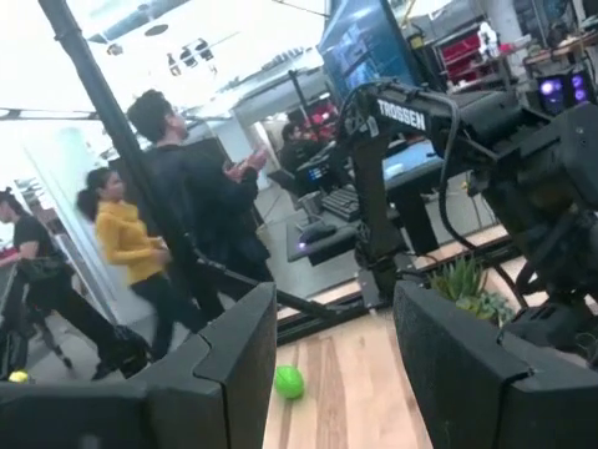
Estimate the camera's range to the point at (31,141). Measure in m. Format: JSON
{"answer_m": 3.74}
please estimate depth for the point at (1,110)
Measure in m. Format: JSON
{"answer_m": 3.53}
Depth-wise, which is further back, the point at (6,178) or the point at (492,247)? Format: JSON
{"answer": "point at (6,178)"}
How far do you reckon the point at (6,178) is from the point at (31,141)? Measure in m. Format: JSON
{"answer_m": 0.43}
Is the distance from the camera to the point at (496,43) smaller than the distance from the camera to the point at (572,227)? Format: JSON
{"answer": false}
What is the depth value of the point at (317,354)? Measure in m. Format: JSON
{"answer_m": 0.76}
